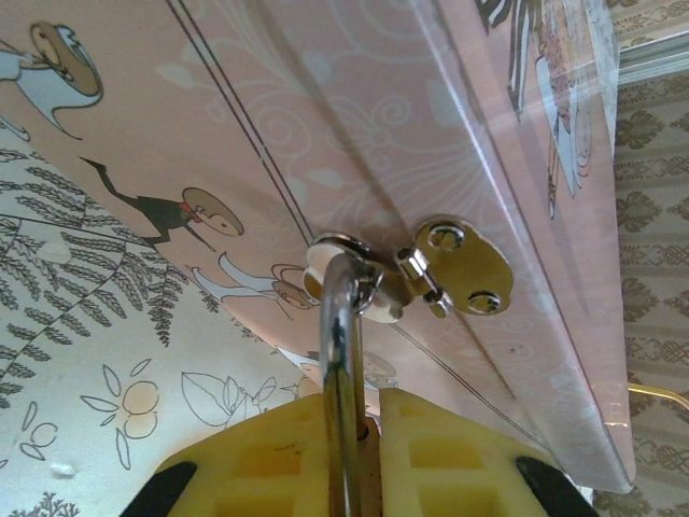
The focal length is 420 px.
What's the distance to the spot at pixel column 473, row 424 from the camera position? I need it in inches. Approx. 2.9 inches
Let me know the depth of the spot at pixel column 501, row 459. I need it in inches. Approx. 2.5 inches
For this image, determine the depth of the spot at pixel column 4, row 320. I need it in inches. Approx. 4.0 inches
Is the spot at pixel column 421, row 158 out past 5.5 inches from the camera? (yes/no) No
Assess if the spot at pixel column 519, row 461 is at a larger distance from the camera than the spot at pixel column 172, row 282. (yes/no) No
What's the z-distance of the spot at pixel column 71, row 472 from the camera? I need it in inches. Approx. 4.4 inches
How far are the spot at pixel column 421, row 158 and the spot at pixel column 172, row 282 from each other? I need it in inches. Approx. 3.9 inches
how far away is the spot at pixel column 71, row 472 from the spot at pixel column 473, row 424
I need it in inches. Approx. 4.3 inches
